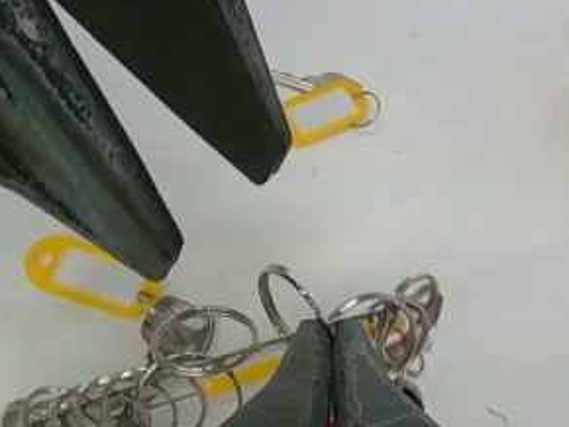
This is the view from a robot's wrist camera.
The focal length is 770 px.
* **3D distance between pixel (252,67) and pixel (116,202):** 3.2 cm
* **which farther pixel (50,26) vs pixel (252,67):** Pixel (252,67)
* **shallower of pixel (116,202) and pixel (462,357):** Pixel (116,202)
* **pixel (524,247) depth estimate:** 32.7 cm
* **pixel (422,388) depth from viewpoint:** 28.5 cm
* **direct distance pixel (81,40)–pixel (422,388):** 20.0 cm
